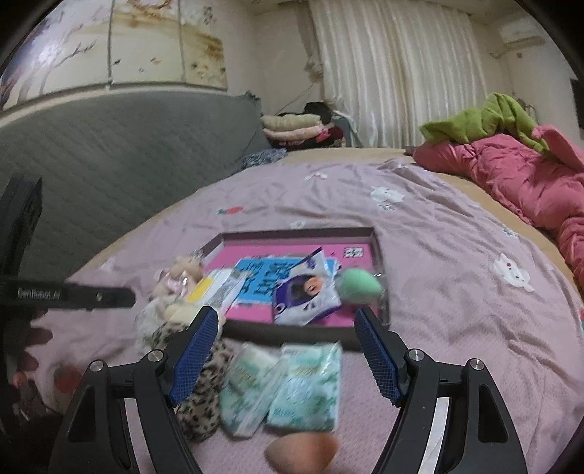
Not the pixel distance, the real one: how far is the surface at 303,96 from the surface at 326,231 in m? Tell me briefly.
roughly 2.69 meters
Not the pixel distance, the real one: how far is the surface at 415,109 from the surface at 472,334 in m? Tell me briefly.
roughly 2.84 meters
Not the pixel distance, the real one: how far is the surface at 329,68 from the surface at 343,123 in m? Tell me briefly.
roughly 0.75 meters
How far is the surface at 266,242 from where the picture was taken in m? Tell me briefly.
About 0.43 meters.
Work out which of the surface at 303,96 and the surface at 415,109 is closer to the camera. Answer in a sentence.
The surface at 415,109 is closer.
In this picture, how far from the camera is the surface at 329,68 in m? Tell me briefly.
2.00 meters from the camera.
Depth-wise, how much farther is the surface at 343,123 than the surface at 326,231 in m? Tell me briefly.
Looks like 1.90 meters.
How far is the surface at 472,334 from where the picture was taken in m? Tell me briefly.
Roughly 0.17 meters from the viewpoint.
